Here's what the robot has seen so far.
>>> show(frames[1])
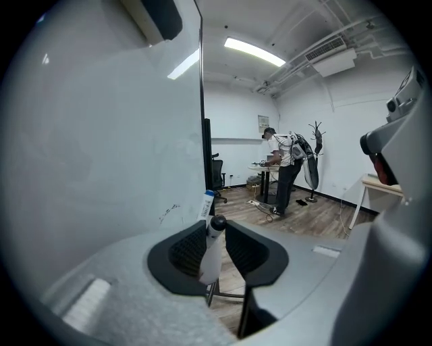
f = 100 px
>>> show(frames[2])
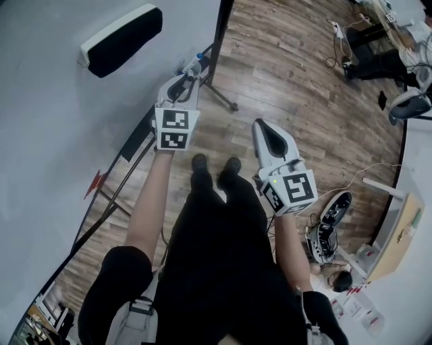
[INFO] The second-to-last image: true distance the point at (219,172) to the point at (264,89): 282.9 cm
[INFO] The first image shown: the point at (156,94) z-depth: 9.7 cm
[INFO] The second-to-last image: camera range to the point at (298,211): 157.3 cm
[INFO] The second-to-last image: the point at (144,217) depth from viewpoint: 8.6 cm
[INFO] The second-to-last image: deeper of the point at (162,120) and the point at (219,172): the point at (219,172)
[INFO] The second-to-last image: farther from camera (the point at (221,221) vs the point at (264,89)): the point at (264,89)
